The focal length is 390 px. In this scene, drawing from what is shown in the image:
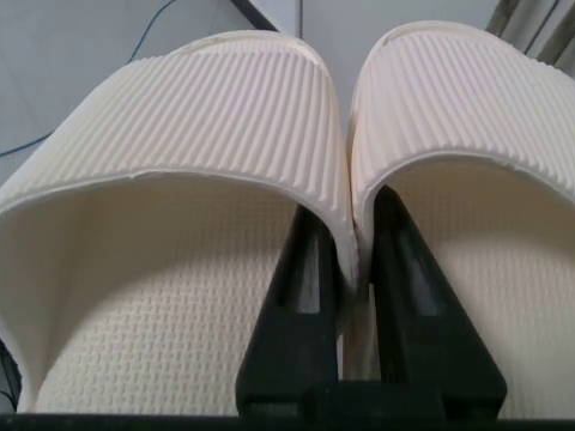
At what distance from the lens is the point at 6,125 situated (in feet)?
3.851

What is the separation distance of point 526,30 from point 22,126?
4.268 feet

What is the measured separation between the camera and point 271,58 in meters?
0.147

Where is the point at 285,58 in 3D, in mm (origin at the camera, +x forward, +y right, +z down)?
(148, 0, -60)

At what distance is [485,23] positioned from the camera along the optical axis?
0.281 m

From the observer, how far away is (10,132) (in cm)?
116.5

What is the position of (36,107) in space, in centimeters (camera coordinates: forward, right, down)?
(119.0, -72.5, -31.5)

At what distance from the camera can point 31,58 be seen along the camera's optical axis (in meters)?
1.254

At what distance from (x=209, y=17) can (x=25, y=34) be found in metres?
0.568

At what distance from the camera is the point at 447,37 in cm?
15.3

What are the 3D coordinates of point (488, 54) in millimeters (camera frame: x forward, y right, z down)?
(139, 75, -61)

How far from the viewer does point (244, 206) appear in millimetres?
130

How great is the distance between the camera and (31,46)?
1271mm

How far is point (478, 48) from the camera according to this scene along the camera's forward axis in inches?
5.64
